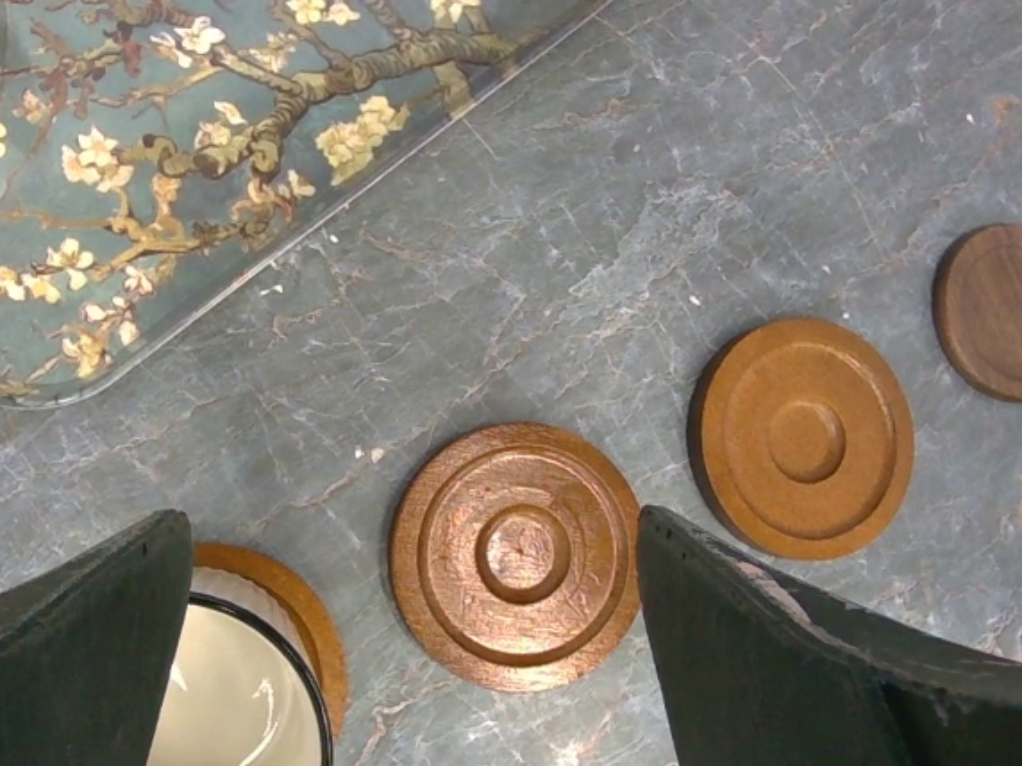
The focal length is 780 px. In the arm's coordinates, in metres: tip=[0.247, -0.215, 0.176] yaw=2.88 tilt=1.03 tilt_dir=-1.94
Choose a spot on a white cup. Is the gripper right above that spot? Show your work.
White cup: pixel (242, 750)
Going straight down, the gripper lands at: (338, 531)
Offset right in the image ≈ -0.035 m
Offset up in the image ≈ -0.081 m
Image right, in the arm's axes = (cos(yaw), sin(yaw)) = (cos(2.88), sin(2.88)) = (-0.966, 0.259)
Image up, in the arm's axes = (-sin(yaw), cos(yaw)) = (-0.259, -0.966)
Move = offset right × image right + offset up × image up = -0.035 × (-0.966, 0.259) + (-0.081) × (-0.259, -0.966) = (0.055, 0.069) m
New position = tip + move = (0.247, -0.215) + (0.055, 0.069) = (0.302, -0.146) m
Length of the move = √(0.055² + 0.069²) = 0.088 m
Lined up (within 0.02 m)? 0.088 ≥ 0.02, so no
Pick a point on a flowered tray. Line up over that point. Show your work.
Flowered tray: pixel (52, 186)
Going straight down, the gripper lands at: (338, 531)
Offset right in the image ≈ -0.112 m
Offset up in the image ≈ 0.133 m
Image right, in the arm's axes = (cos(yaw), sin(yaw)) = (cos(2.88), sin(2.88)) = (-0.966, 0.259)
Image up, in the arm's axes = (-sin(yaw), cos(yaw)) = (-0.259, -0.966)
Move = offset right × image right + offset up × image up = -0.112 × (-0.966, 0.259) + 0.133 × (-0.259, -0.966) = (0.074, -0.157) m
New position = tip + move = (0.247, -0.215) + (0.074, -0.157) = (0.321, -0.372) m
Length of the move = √(0.074² + (-0.157)²) = 0.174 m
Lined up before the move (within 0.02 m)? 0.174 ≥ 0.02, so no
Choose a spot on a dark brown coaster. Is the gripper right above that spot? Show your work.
Dark brown coaster: pixel (515, 531)
Going straight down, the gripper lands at: (338, 531)
Offset right in the image ≈ 0.073 m
Offset up in the image ≈ 0.000 m
Image right, in the arm's axes = (cos(yaw), sin(yaw)) = (cos(2.88), sin(2.88)) = (-0.966, 0.259)
Image up, in the arm's axes = (-sin(yaw), cos(yaw)) = (-0.259, -0.966)
Move = offset right × image right + offset up × image up = 0.073 × (-0.966, 0.259) + 0.000 × (-0.259, -0.966) = (-0.071, 0.019) m
New position = tip + move = (0.247, -0.215) + (-0.071, 0.019) = (0.176, -0.196) m
Length of the move = √((-0.071)² + 0.019²) = 0.073 m
Lined up (within 0.02 m)? 0.073 ≥ 0.02, so no
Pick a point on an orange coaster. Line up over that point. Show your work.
Orange coaster: pixel (799, 406)
Going straight down, the gripper lands at: (338, 531)
Offset right in the image ≈ 0.208 m
Offset up in the image ≈ 0.056 m
Image right, in the arm's axes = (cos(yaw), sin(yaw)) = (cos(2.88), sin(2.88)) = (-0.966, 0.259)
Image up, in the arm's axes = (-sin(yaw), cos(yaw)) = (-0.259, -0.966)
Move = offset right × image right + offset up × image up = 0.208 × (-0.966, 0.259) + 0.056 × (-0.259, -0.966) = (-0.215, 0.000) m
New position = tip + move = (0.247, -0.215) + (-0.215, 0.000) = (0.032, -0.215) m
Length of the move = √((-0.215)² + 0.000²) = 0.215 m
Lined up before the move (within 0.02 m)? 0.215 ≥ 0.02, so no
